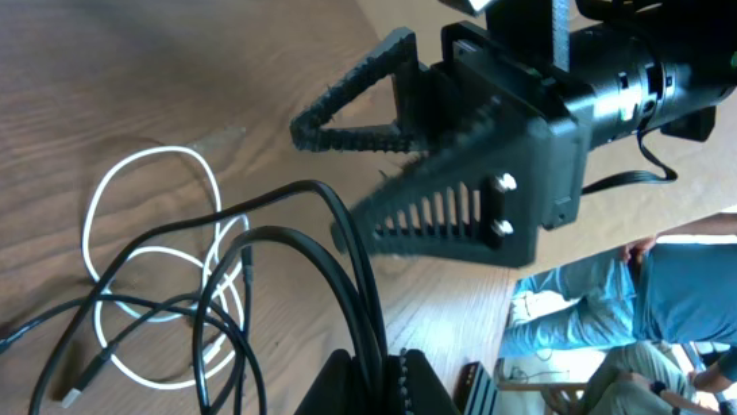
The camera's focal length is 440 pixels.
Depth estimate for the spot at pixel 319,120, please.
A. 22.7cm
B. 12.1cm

A.

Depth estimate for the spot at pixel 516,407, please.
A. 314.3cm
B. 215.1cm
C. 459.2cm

B.

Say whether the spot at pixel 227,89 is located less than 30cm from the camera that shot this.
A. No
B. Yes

A.

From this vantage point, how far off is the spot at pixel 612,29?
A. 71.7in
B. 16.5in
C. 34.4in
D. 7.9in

D.

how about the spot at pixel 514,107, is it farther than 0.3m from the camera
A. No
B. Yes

A.

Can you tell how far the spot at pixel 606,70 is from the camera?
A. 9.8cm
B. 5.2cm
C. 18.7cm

C.

